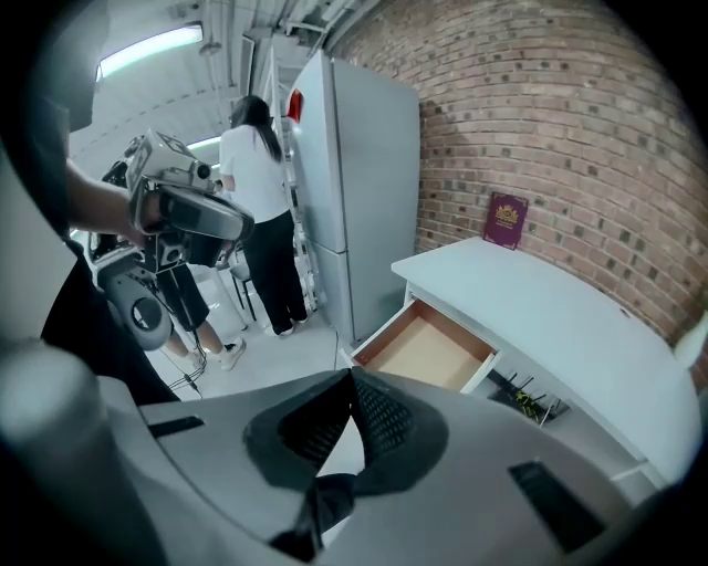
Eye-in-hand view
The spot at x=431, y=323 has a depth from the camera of 53 cm.
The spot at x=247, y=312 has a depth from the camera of 144 cm.
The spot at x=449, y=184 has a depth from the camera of 70 cm.
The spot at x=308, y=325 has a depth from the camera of 129 cm.
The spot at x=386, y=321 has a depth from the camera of 119 cm.
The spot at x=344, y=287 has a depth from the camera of 84 cm.
